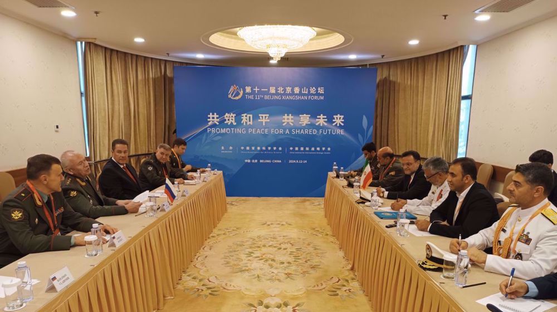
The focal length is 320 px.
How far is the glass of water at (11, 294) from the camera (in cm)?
136.0
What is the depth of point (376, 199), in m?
3.14
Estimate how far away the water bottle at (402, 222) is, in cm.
238.7
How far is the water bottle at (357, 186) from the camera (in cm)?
391.0
